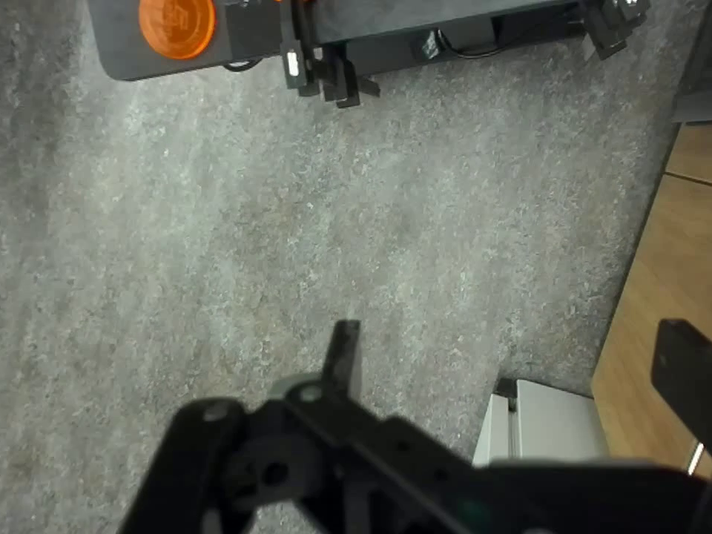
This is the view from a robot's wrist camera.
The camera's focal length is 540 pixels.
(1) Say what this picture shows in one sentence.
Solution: A blurry black gripper is held above a mottled grey floor, with dark equipment along the top edge and wooden and white furniture at the right.
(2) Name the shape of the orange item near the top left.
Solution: Round, like a disc
(3) Using depth, how far is the floor at <406, 223> from pixel <93, 229>? I need it in meters.
Solution: ~0.86m
(4) i need the depth for the floor at <406, 223>
I need it in meters.
Solution: ~1.25m
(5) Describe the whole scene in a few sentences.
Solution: The camera looks down past black gripper parts at a mostly empty, speckled grey floor. Along the top is a dark surface with an orange disc on it and black brackets and a cable at its edge. On the right are a light wood panel and a white box-like object.
